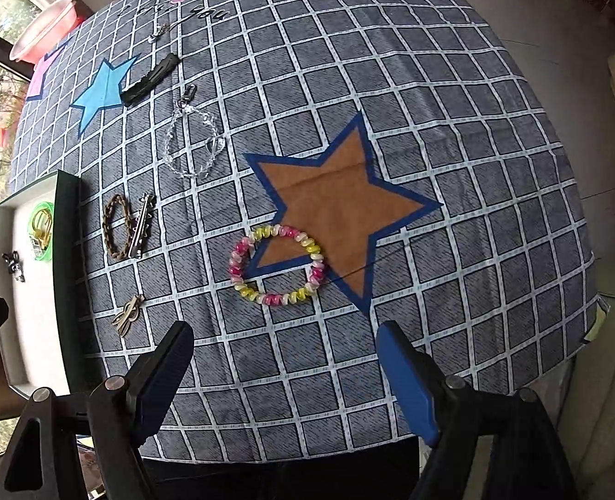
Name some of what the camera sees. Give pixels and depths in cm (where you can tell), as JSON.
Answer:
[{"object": "bead bracelet", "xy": [276, 264]}, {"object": "tray", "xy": [66, 260], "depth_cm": 22.8}]

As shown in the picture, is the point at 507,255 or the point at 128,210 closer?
the point at 507,255

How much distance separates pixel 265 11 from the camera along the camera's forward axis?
0.243m

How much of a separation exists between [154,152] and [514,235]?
1.145 feet

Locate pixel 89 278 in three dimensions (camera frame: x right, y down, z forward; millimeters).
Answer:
(-233, 30, 238)

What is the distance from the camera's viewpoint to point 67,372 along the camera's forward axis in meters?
0.199

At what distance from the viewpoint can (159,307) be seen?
0.228 m

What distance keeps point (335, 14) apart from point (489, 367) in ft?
1.262

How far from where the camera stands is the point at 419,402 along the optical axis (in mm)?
72

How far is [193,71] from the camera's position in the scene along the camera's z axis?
0.787 feet

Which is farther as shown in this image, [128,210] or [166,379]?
[128,210]

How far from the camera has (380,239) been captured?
21.3 centimetres

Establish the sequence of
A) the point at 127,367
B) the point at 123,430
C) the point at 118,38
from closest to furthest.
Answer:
the point at 123,430 → the point at 127,367 → the point at 118,38

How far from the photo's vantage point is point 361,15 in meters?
0.230

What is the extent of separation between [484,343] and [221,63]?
0.369 metres

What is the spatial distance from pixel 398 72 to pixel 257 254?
21.5cm

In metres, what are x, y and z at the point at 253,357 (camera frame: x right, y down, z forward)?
(-0.043, 0.087, 0.214)

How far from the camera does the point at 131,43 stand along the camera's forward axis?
0.854ft
